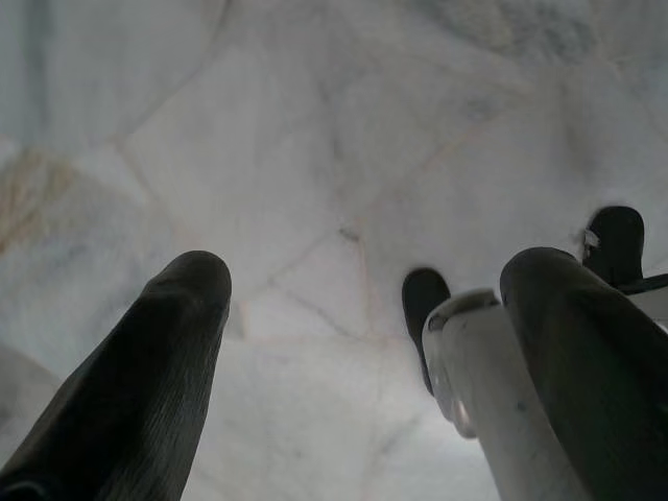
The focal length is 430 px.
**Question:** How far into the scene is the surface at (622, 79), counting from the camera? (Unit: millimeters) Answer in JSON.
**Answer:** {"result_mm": 553}

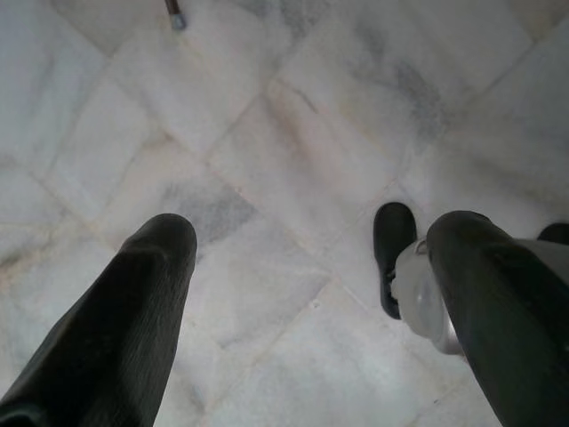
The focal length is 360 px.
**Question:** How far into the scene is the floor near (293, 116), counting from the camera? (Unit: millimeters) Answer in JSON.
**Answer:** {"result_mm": 612}

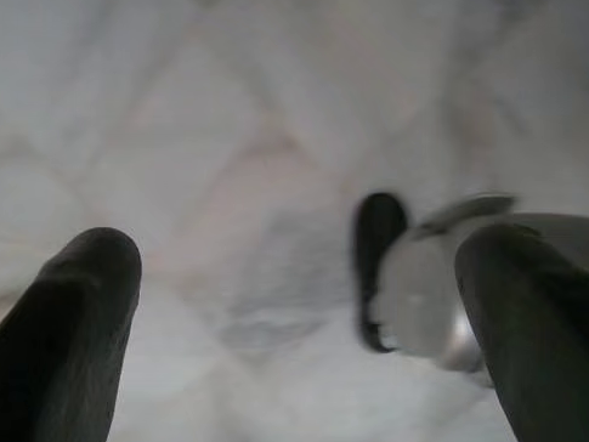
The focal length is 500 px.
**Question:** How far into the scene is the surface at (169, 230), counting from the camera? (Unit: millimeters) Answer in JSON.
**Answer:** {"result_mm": 610}

